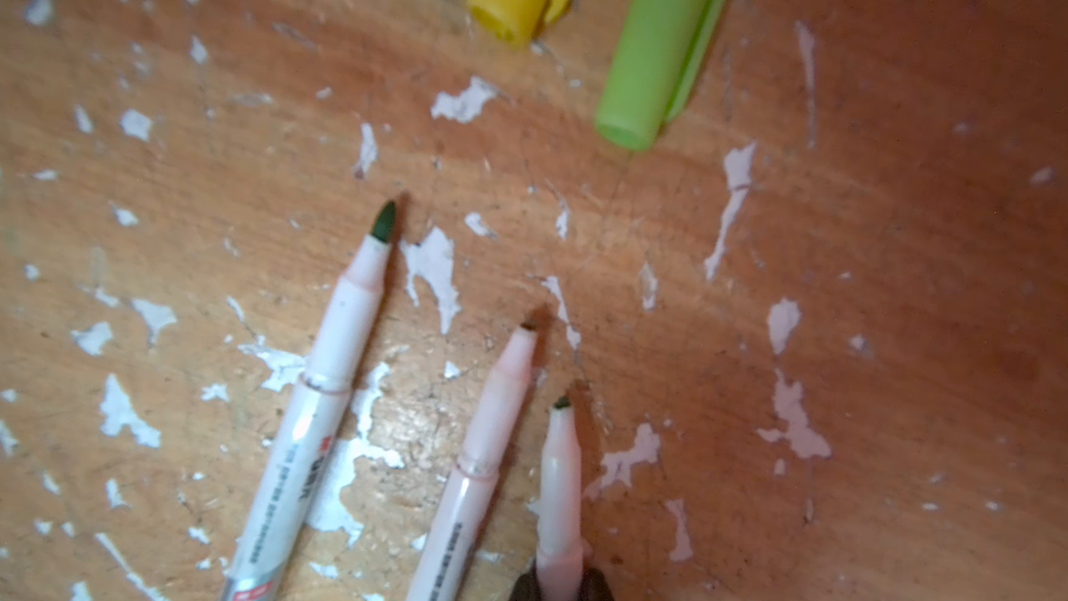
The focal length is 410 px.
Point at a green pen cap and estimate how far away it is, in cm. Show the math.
Position in the image: (666, 34)
Edge pixels: (615, 52), (694, 81)
Size in pixels = sqrt((694 - 615)**2 + (81 - 52)**2) = 84 px
Physical size ~ 1.4 cm
Distance = focal length * physical size / size in pixels = 410 * 1.4 / 84 = 6.8 cm
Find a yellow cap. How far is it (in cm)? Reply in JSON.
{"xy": [510, 26], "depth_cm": 6.8}
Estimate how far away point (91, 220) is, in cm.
8.5
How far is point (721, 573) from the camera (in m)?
0.09
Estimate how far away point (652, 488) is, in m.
0.09
